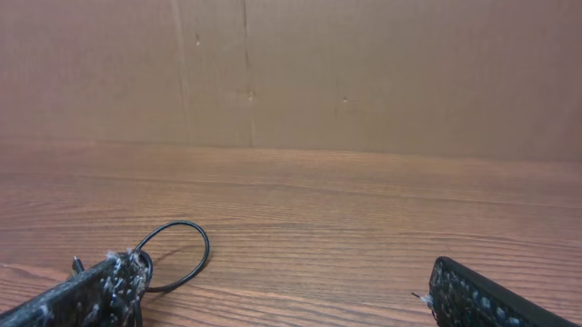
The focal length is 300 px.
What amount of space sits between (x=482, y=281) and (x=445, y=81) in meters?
0.561

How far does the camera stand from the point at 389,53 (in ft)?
1.770

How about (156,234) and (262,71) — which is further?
(262,71)

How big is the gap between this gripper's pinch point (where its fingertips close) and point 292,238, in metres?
0.295

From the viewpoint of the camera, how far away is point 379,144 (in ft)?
2.014

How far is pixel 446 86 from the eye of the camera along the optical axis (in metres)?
0.551

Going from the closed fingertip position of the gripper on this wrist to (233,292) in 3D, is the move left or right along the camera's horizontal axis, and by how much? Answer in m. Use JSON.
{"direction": "left", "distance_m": 0.057}

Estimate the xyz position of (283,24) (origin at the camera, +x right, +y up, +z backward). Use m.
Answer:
(-0.009, 0.256, -0.544)

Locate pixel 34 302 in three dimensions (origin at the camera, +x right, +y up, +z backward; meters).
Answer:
(-0.054, -0.030, -0.062)

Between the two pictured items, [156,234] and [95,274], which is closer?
[95,274]

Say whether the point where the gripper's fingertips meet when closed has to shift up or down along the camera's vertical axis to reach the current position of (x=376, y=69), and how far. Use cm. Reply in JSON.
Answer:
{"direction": "up", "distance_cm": 20.9}

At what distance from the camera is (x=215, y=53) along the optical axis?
0.583 m

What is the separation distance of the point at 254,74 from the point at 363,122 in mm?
240

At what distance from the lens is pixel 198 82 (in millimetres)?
611

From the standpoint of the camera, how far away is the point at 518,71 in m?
0.523

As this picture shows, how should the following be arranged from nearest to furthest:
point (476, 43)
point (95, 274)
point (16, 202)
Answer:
point (95, 274) → point (16, 202) → point (476, 43)

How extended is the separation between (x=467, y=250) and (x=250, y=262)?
0.264 m

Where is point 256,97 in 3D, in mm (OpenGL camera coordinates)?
(-65, 133, -607)

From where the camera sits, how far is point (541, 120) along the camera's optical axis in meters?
0.552

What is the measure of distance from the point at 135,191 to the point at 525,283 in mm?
548

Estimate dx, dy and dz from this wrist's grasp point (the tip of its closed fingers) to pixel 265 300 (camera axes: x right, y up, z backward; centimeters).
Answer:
(-2.3, -10.6, -20.4)

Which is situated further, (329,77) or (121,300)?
(329,77)

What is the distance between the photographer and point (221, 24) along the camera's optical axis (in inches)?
22.03

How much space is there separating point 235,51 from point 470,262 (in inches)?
20.36

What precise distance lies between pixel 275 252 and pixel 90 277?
301 mm

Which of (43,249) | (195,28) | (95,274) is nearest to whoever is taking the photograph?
(95,274)

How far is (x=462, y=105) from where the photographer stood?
1.839ft
